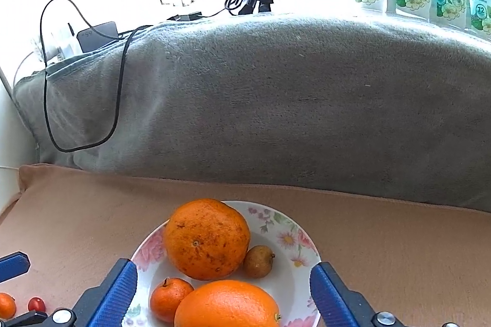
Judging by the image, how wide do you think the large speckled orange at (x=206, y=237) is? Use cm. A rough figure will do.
roughly 7 cm
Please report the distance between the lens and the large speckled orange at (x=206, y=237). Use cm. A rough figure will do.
Estimated at 21 cm.
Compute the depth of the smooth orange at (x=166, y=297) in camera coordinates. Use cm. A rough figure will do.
Looks like 20 cm.
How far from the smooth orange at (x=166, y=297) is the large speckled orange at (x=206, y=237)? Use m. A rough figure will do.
0.06 m or so.
